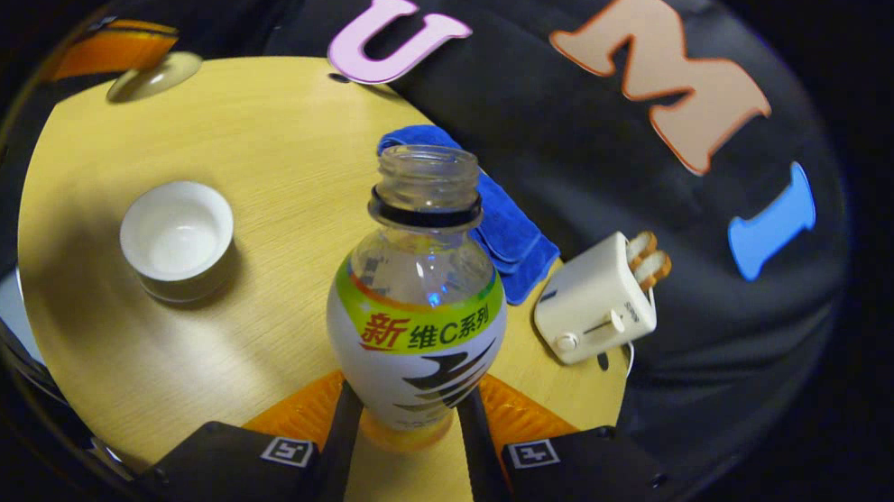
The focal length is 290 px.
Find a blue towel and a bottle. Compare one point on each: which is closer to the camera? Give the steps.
Blue towel: pixel (520, 250), depth ≈ 44.1 cm
Bottle: pixel (416, 304), depth ≈ 7.7 cm
Compare the depths: 7.7 < 44.1
Closer to the camera: bottle
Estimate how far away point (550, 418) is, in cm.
8.7
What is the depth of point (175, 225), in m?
0.182
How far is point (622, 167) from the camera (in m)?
0.409
